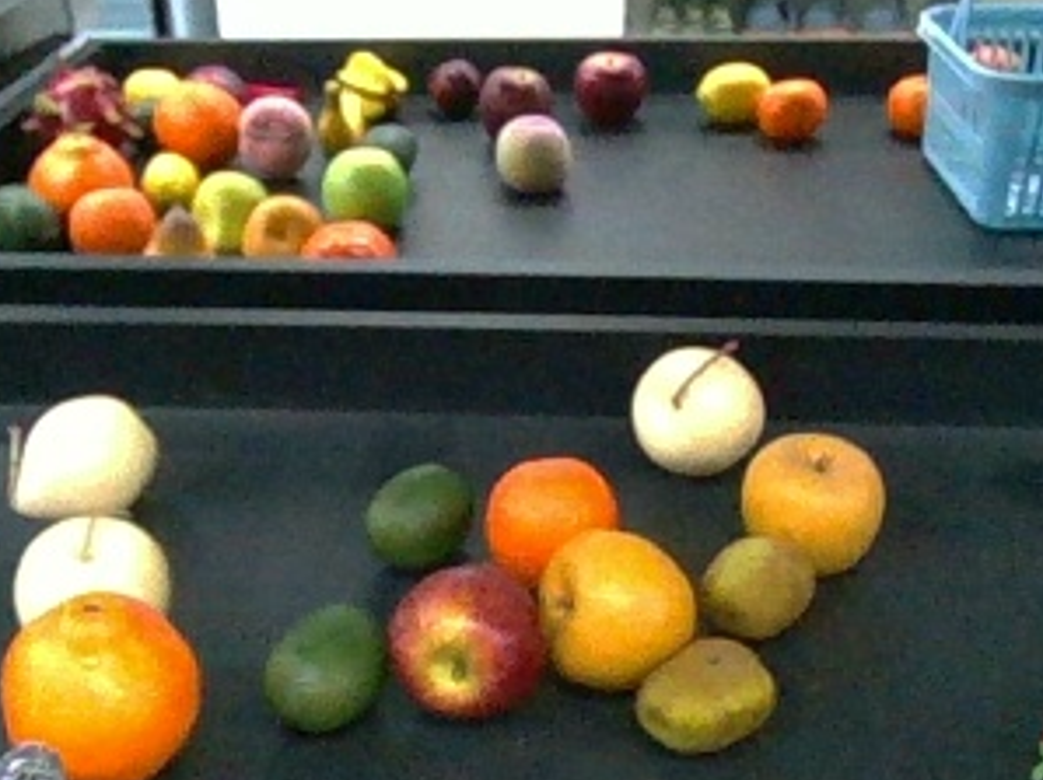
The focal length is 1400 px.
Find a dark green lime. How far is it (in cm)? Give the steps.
Location: (323, 666)
Edge pixels: (323, 610), (323, 732)
Size in the image = 732 - 610 = 122 px
Real size ≈ 6.4 cm
Depth = focal length · real size / size in the image = 1400 · 6.4 / 122 = 73.4 cm
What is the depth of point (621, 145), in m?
1.553
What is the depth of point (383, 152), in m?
1.350
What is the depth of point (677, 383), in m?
0.920
